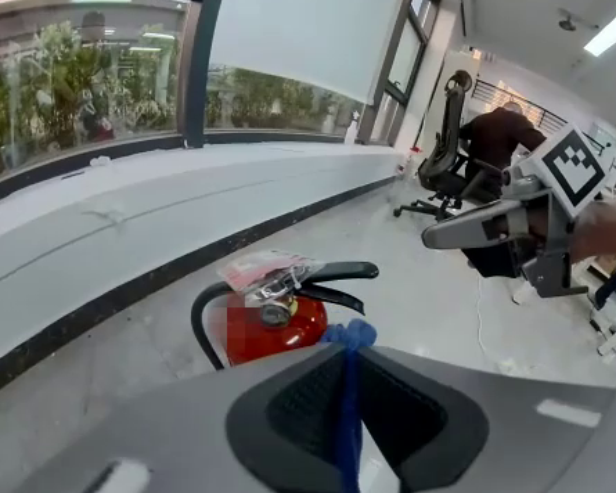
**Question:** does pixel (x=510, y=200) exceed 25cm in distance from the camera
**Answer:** no

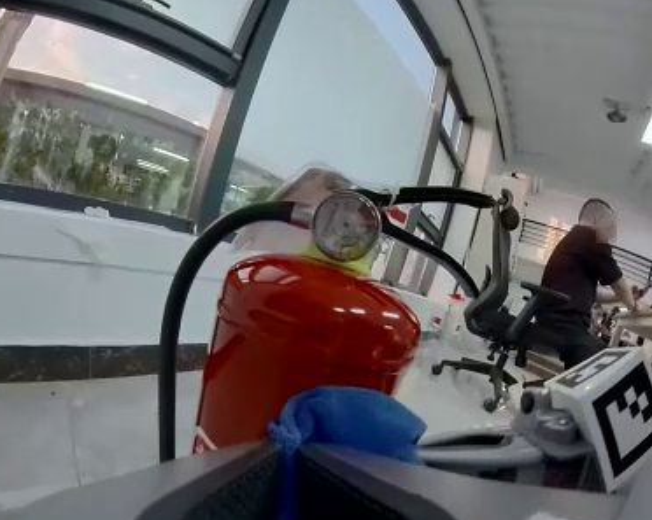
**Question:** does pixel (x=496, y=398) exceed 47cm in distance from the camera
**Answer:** yes

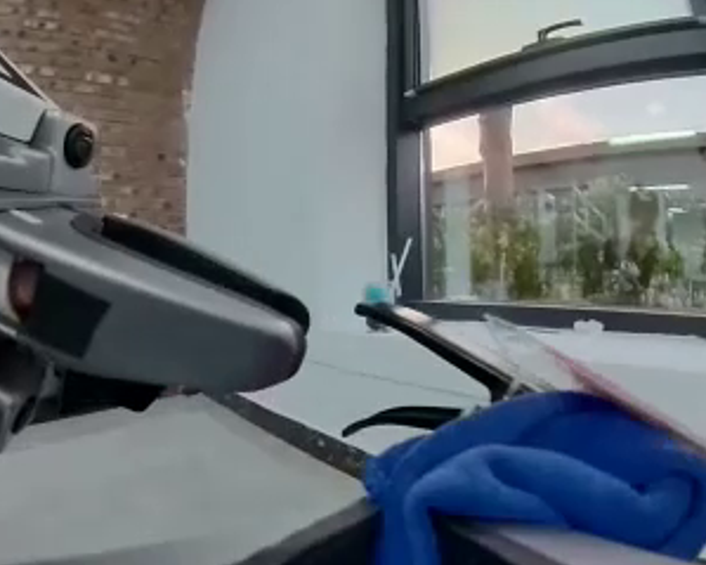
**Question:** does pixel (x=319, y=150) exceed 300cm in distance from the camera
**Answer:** no

